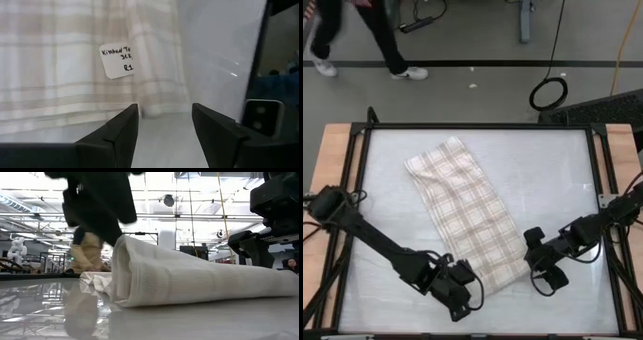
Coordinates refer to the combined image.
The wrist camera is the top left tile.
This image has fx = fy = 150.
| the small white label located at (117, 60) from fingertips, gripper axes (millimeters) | left by 45, up by 26, forward by 59 |
